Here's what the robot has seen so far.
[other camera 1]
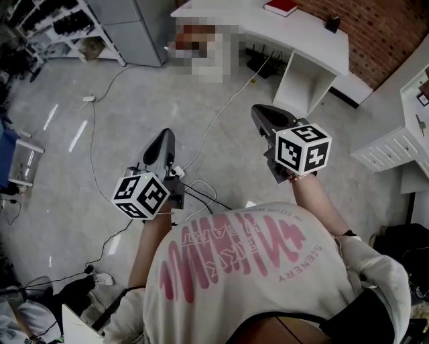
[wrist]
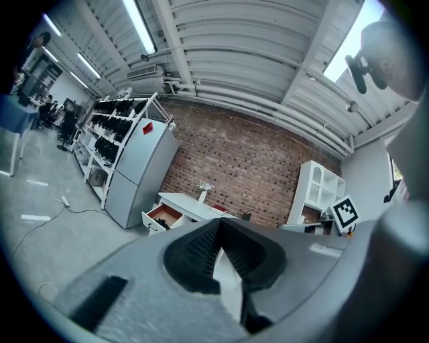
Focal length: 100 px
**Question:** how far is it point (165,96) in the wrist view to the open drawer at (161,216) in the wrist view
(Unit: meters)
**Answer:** 2.67

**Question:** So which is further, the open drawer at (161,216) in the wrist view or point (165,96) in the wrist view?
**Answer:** point (165,96) in the wrist view

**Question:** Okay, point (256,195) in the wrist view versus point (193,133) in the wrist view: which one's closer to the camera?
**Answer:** point (256,195) in the wrist view

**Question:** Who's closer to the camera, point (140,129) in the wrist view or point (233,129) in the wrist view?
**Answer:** point (140,129) in the wrist view

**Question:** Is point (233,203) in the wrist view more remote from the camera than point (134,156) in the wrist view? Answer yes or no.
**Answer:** yes

